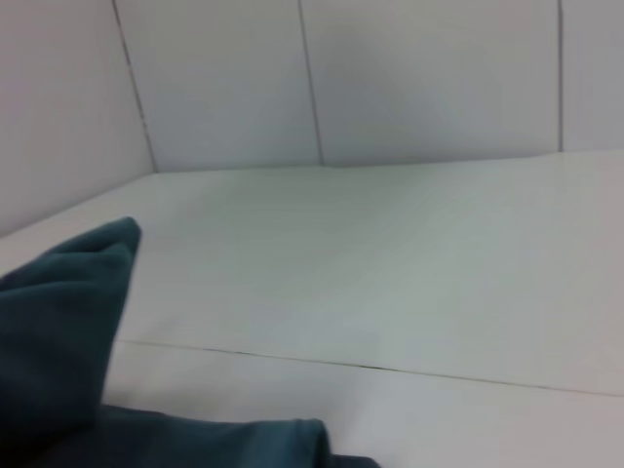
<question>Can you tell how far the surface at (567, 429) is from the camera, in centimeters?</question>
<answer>34.0cm</answer>
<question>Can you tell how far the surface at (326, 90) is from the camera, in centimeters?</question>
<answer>98.7cm</answer>
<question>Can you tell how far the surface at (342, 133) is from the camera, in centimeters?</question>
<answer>100.6cm</answer>
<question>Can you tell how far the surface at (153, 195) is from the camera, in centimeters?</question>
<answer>103.6cm</answer>
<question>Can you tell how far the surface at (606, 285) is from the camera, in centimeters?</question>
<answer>49.0cm</answer>
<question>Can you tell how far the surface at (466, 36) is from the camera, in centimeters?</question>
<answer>86.4cm</answer>
